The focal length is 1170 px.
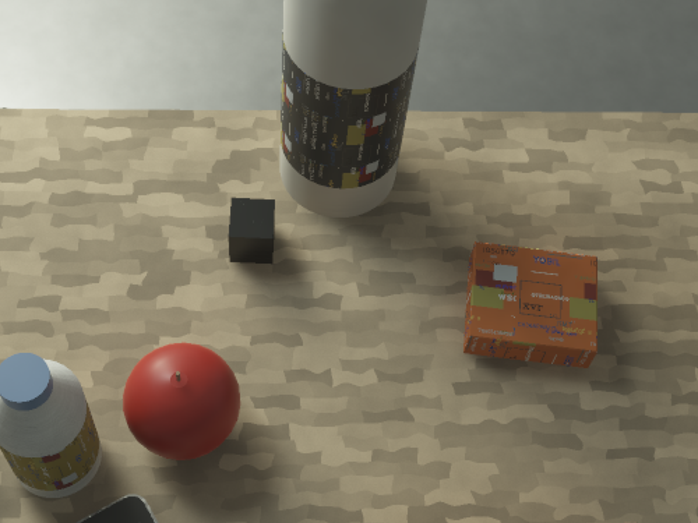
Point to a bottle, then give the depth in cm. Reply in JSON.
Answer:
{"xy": [43, 426], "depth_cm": 66.7}

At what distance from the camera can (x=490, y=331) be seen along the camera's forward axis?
797mm

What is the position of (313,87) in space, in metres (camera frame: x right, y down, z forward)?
(-0.023, -0.110, 0.740)

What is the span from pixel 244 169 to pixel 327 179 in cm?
8.7

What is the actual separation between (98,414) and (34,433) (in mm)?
113

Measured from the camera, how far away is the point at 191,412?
0.717m

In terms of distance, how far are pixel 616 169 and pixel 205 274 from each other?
12.82 inches

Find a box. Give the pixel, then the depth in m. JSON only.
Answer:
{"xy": [532, 304], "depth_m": 0.809}

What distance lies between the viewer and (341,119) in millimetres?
758

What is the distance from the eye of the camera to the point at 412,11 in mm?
688

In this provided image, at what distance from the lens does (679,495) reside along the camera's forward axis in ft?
2.553

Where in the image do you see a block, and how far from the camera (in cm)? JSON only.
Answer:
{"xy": [251, 230], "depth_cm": 81.4}

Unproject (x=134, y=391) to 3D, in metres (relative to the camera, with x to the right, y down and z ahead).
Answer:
(-0.133, 0.081, 0.727)

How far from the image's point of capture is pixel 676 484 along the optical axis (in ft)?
2.565

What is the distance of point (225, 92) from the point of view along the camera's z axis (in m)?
1.807

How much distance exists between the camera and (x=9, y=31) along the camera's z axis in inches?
72.35
